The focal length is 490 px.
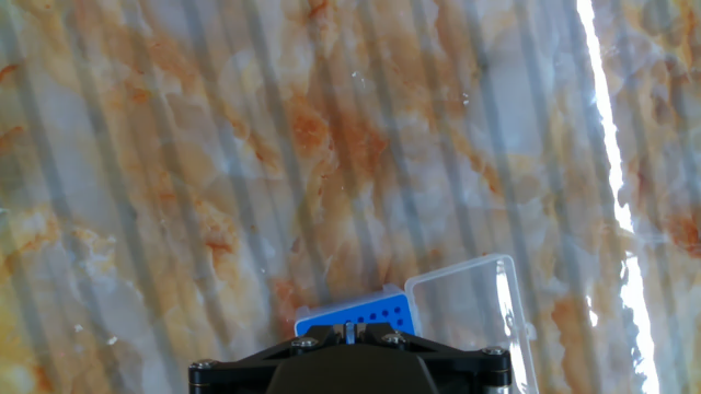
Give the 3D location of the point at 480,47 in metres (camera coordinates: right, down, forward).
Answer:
(0.096, -0.120, 0.381)

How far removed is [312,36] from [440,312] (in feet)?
0.753

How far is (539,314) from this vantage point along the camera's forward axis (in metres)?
0.405

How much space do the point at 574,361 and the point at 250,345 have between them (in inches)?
10.43

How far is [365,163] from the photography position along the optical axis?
1.229ft

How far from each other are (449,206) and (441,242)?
0.095 feet

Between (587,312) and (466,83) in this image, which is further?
(587,312)

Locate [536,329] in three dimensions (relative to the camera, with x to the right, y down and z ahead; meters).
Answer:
(0.148, 0.102, 0.405)

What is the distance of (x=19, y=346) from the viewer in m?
0.347

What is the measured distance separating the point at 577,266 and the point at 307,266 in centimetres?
22.1

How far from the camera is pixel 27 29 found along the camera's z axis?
33.3 centimetres

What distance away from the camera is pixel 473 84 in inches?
15.07

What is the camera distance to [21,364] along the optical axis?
348 mm

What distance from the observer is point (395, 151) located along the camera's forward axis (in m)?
0.378

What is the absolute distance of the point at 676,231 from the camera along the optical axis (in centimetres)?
41.8

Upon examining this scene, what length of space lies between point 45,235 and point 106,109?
0.097 meters

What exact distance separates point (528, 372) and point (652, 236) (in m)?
0.154

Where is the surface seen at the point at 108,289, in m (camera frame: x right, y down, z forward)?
(-0.175, 0.061, 0.353)

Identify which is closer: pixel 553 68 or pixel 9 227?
pixel 9 227

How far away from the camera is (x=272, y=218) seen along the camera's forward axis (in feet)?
1.205

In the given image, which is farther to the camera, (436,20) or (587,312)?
(587,312)
